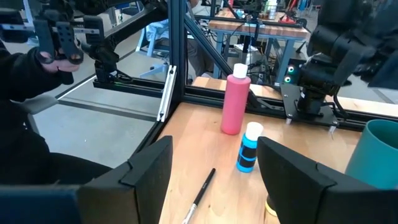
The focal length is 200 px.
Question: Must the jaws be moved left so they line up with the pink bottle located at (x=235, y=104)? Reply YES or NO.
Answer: NO

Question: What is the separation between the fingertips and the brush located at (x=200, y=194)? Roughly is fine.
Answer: About 26 cm

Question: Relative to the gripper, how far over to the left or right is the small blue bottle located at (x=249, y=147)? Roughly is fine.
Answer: Right 8 cm

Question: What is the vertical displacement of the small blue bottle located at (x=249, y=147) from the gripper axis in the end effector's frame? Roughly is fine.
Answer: Down 13 cm

